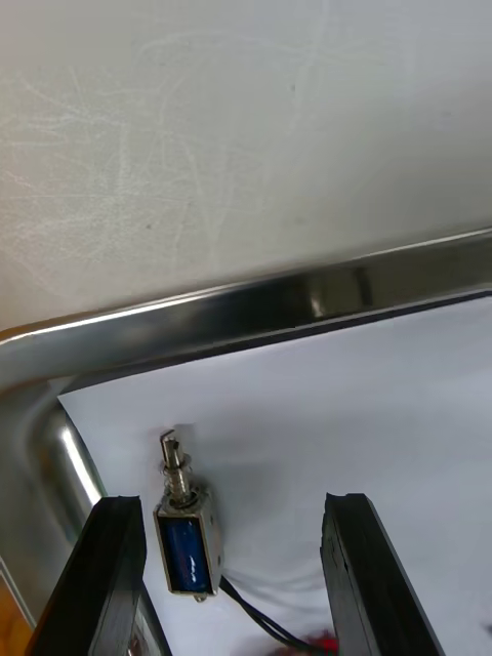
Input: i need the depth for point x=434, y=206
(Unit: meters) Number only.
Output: 0.106
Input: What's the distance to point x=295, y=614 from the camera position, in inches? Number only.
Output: 5.7
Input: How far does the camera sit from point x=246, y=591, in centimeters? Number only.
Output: 14.2
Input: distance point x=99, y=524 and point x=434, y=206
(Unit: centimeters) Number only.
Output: 11.5
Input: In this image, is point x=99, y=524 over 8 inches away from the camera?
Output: No.
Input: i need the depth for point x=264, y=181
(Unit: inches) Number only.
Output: 4.1
